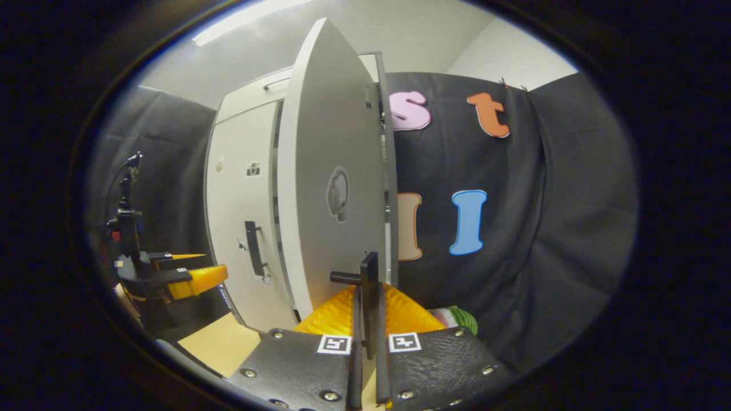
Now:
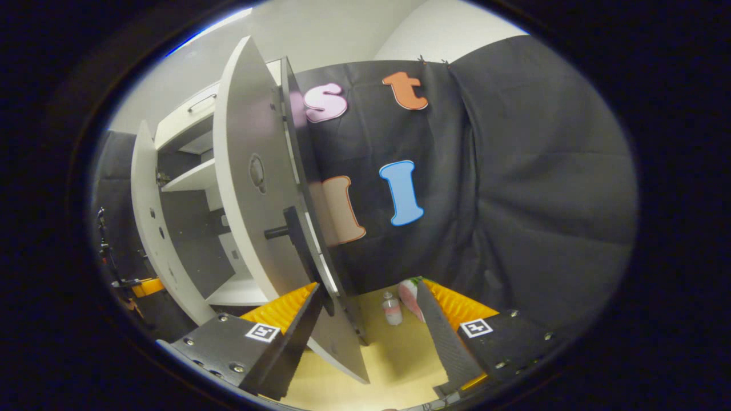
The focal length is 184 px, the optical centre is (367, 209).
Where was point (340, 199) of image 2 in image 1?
[407, 217]
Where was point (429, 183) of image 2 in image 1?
[496, 218]
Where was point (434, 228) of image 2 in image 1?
[487, 263]
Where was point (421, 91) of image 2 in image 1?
[504, 117]
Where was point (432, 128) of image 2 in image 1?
[510, 160]
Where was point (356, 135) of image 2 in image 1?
[436, 153]
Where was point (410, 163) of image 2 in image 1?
[483, 194]
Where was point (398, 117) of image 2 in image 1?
[479, 142]
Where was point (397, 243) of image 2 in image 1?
[449, 271]
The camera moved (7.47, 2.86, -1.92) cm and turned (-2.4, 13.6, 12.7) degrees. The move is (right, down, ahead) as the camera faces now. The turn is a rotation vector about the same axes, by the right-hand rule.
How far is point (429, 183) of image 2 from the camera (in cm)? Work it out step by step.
In image 1: (496, 218)
Lens distortion: too large to triangulate
Estimated depth ≈ 60.8 cm
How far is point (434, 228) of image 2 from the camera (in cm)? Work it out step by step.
In image 1: (487, 263)
Lens distortion: too large to triangulate
Estimated depth ≈ 64.4 cm
